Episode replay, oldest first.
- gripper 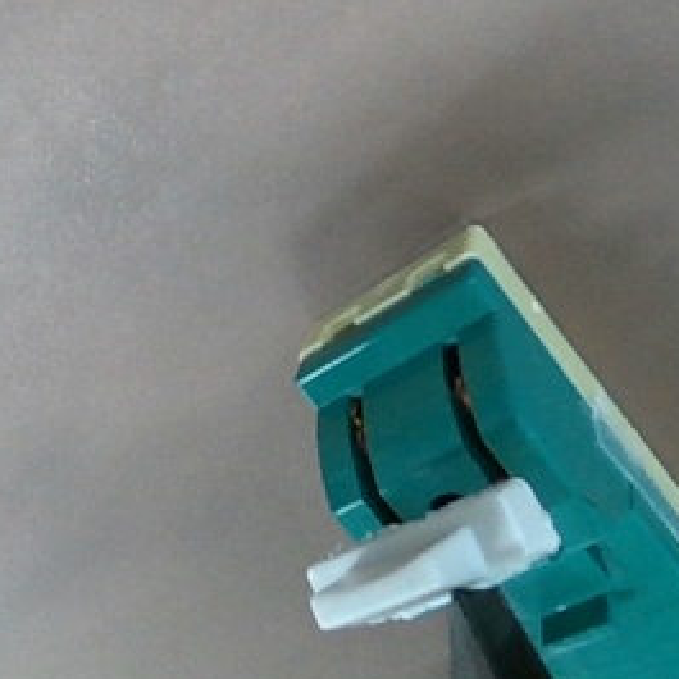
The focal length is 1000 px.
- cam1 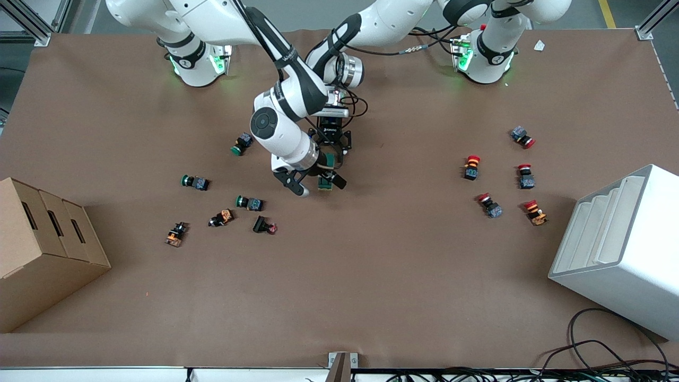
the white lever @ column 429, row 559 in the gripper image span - 0.041 m
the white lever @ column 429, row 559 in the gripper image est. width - 0.013 m
